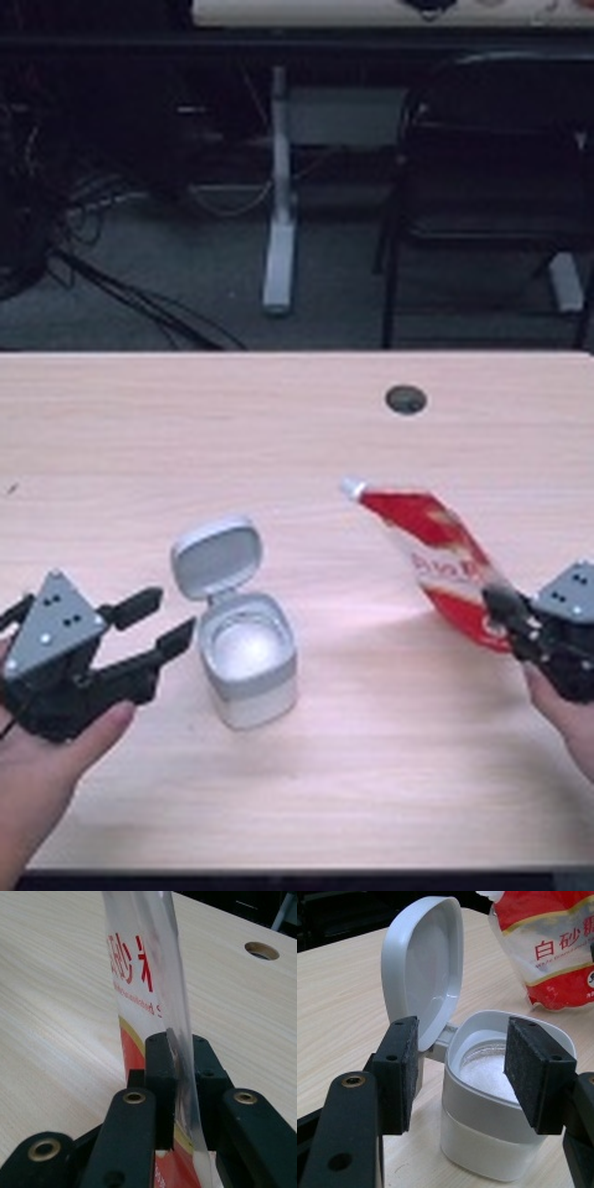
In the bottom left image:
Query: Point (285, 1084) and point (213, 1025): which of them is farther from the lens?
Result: point (213, 1025)
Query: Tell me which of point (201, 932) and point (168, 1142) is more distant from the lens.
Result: point (201, 932)
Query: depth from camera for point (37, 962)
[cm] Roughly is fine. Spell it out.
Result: twenty-nine centimetres
